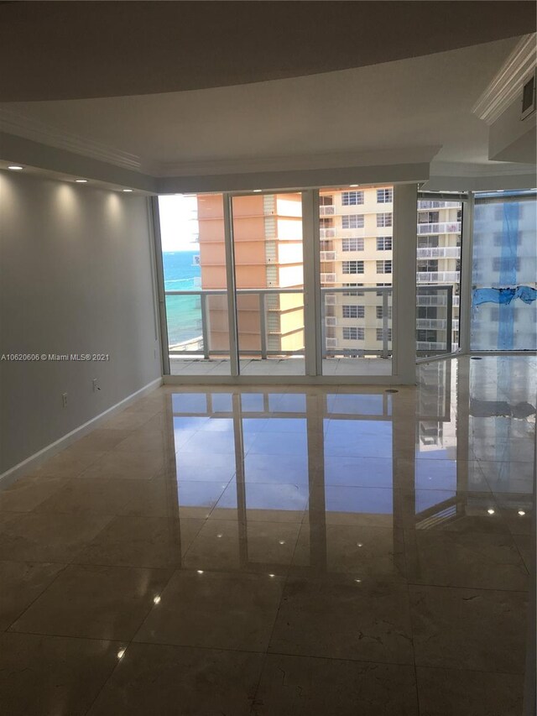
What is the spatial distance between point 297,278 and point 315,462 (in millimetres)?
3057

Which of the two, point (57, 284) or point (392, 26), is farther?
point (57, 284)

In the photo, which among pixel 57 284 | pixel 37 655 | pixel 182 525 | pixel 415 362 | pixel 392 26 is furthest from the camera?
pixel 415 362

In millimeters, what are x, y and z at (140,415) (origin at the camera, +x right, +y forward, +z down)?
(-1297, 5863, 587)

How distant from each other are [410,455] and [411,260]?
2849 millimetres

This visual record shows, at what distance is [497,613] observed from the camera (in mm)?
2564

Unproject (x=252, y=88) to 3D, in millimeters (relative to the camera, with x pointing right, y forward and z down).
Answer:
(-95, 3523, -1641)

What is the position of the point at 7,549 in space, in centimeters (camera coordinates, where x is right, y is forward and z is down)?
(-148, 328, 109)

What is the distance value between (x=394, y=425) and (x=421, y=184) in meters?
2.92

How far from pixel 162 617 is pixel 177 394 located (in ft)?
13.8

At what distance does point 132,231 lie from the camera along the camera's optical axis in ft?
21.0

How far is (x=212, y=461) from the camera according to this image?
14.9 feet

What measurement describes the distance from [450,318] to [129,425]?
16.3 feet

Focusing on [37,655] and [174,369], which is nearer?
[37,655]

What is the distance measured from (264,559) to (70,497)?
1.62 metres

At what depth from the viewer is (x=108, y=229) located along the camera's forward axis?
19.0 feet

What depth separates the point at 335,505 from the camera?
3693 millimetres

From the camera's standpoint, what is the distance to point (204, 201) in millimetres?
6840

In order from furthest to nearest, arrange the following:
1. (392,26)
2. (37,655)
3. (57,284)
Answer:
(57,284) → (37,655) → (392,26)

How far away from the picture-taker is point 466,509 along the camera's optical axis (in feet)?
11.8

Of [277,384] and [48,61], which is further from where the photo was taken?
[277,384]

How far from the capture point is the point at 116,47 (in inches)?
73.6

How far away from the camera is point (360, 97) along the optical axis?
3.84 meters
